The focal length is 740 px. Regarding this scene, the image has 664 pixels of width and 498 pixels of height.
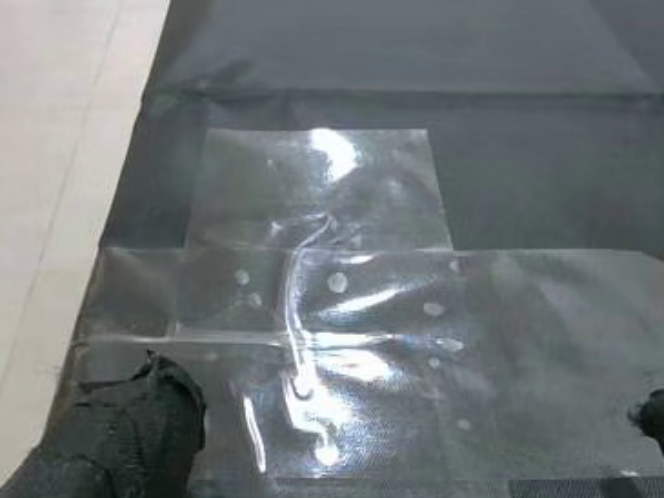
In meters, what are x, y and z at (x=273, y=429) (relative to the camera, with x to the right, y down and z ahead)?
(-0.010, 0.030, 0.122)

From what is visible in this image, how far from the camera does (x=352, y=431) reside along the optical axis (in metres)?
0.12

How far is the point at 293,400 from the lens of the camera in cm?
12.7

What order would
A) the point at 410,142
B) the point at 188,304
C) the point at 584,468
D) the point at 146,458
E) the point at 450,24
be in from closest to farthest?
1. the point at 146,458
2. the point at 584,468
3. the point at 188,304
4. the point at 410,142
5. the point at 450,24

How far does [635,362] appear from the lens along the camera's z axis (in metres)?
0.13

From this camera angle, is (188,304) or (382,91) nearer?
(188,304)

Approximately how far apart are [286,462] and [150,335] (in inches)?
1.56

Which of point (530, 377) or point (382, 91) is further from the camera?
point (382, 91)

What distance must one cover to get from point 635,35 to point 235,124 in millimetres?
144

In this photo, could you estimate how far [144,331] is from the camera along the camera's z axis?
0.14 m

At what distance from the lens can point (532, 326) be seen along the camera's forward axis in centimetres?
14.0

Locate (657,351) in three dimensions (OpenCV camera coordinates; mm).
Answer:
(62, 20, 135)

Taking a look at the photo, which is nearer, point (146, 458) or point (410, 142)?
point (146, 458)

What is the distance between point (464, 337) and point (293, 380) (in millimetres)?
33

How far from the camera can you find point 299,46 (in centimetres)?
23.9

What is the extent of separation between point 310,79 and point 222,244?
81 millimetres

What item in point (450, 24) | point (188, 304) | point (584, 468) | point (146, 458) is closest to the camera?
point (146, 458)

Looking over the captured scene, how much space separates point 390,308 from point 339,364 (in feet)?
0.06

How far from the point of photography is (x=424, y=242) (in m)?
0.16

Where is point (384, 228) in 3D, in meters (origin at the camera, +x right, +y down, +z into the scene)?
(0.012, -0.004, 0.166)

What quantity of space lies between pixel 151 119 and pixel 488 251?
10.2 centimetres

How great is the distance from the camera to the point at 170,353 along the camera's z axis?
0.14m

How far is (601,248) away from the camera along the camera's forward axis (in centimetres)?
16.1
